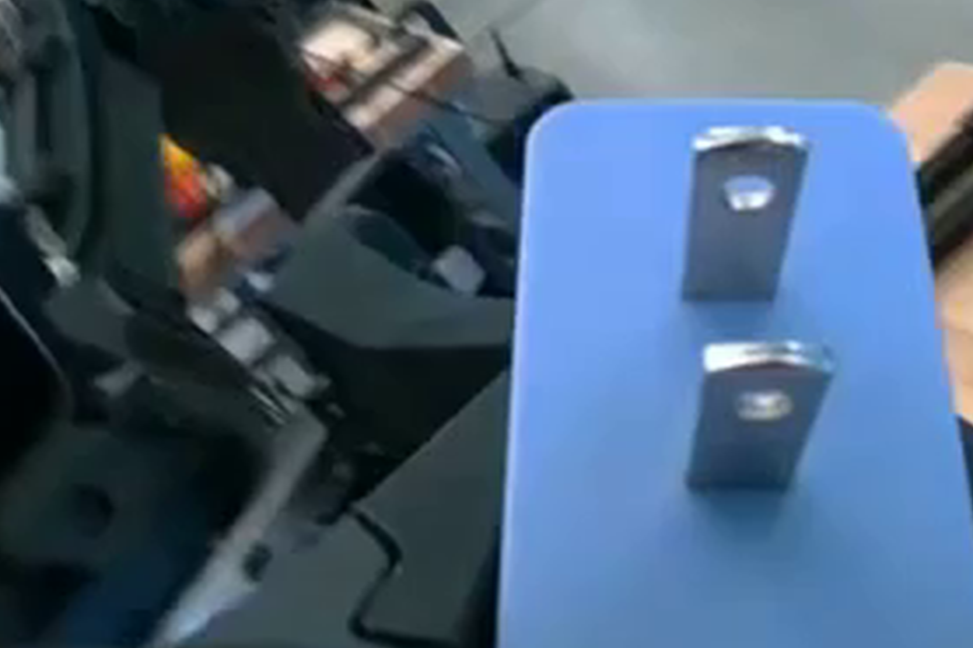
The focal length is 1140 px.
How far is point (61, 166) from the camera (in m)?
0.35
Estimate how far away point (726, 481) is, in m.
0.07
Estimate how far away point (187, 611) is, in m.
0.18
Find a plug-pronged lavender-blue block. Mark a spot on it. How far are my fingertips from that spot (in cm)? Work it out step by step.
Where the fingertips would meet: pixel (703, 419), depth ≈ 10.9 cm
Plug-pronged lavender-blue block: pixel (740, 481), depth ≈ 6.9 cm
Ahead = object depth − fingertip depth = 6.9 − 10.9 = -4.0 cm
Right of the fingertips ≈ -0.2 cm
Down from the fingertips ≈ -0.3 cm
Distance = √(ahead² + right² + down²) = √((-4.0)² + (-0.2)² + (-0.3)²) = 4.0 cm
